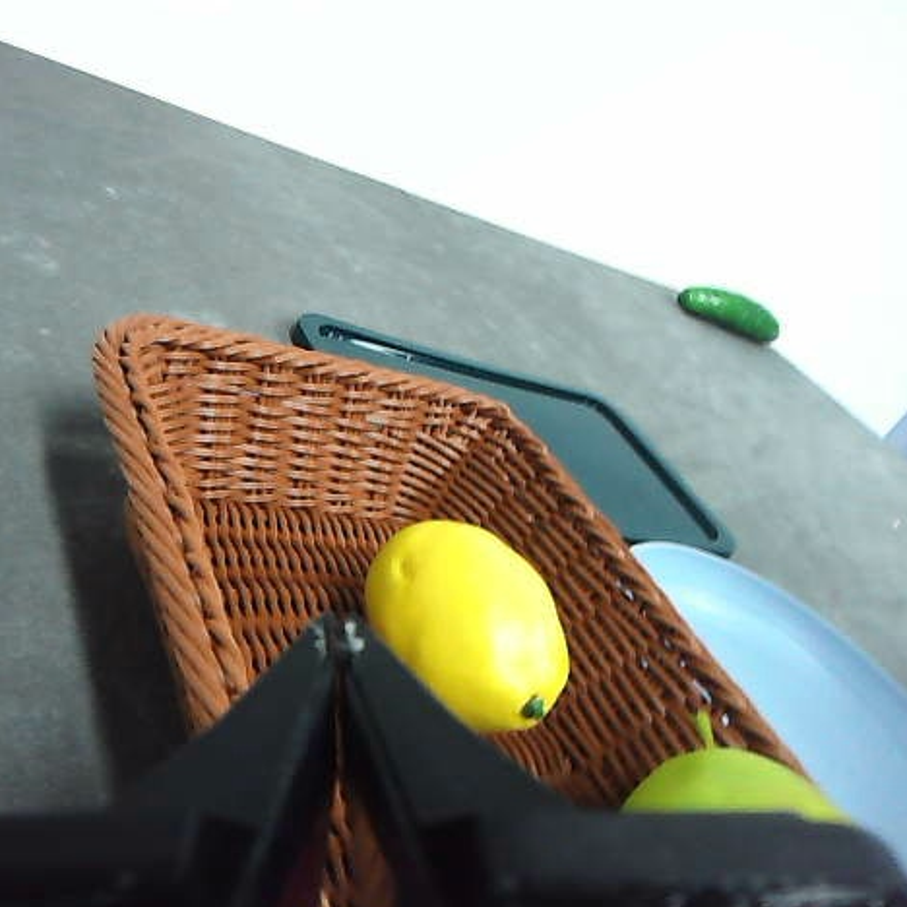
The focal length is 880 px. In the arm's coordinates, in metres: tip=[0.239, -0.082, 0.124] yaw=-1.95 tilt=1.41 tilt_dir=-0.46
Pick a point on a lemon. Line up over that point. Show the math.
Lemon: at (469, 621)
Where the gripper would land: below the picture
Offset right in the picture ~ 0.067 m
Offset up in the picture ~ 0.094 m
Picture right, in the arm's axes = (cos(yaw), sin(yaw)) = (cos(-1.95), sin(-1.95)) = (-0.370, -0.929)
Picture up, in the arm's axes = (-sin(yaw), cos(yaw)) = (0.929, -0.370)
Move = offset right * picture right + offset up * picture up = 0.067 * (-0.370, -0.929) + 0.094 * (0.929, -0.370) = (0.063, -0.097) m
Goal = tip + move = (0.239, -0.082) + (0.063, -0.097) = (0.302, -0.179) m
Length of the move = sqrt(0.063**2 + (-0.097)**2) = 0.116 m
Lined up to begin with (within 0.02 m)? 0.116 >= 0.02, so no
